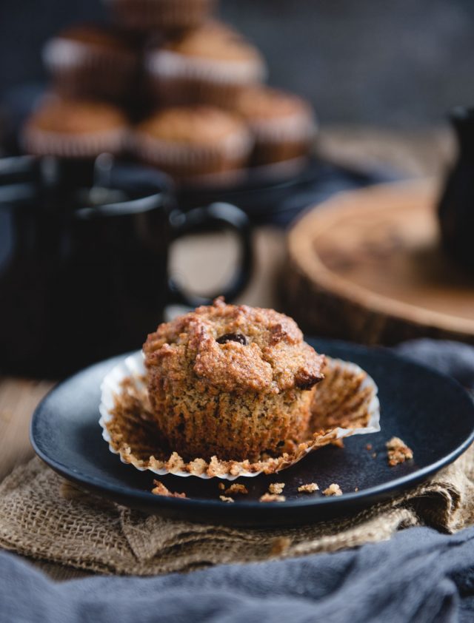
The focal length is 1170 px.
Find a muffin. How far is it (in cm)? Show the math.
Position in the image: (231, 382)
Edge pixels: (148, 374), (312, 389)
Apparent span = √((312 - 148)² + (389 - 374)²) = 165 px
Physical span ≈ 6.2 cm
Distance = focal length × physical span / apparent span = 1170 × 6.2 / 165 = 44.0 cm
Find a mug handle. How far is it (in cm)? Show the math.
Position in the image: (204, 224)
Edge pixels: (211, 302), (213, 203)
Apparent span = √((213 - 211)² + (302 - 203)²) = 99 px
Physical span ≈ 4.8 cm
Distance = focal length × physical span / apparent span = 1170 × 4.8 / 99 = 56.7 cm
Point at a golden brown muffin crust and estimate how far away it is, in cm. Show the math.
Position in the image: (235, 349)
Edge pixels: (147, 340), (323, 359)
Apparent span = √((323 - 147)² + (359 - 340)²) = 177 px
Physical span ≈ 6.7 cm
Distance = focal length × physical span / apparent span = 1170 × 6.7 / 177 = 44.3 cm
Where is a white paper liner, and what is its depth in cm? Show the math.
Position in the image: (224, 467)
Edge pixels: (99, 422), (379, 429)
Apparent span = √((379 - 99)² + (429 - 422)²) = 280 px
Physical span ≈ 10.4 cm
Distance = focal length × physical span / apparent span = 1170 × 10.4 / 280 = 43.5 cm
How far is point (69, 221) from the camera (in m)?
0.516
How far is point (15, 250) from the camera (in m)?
0.521
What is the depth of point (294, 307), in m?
0.635
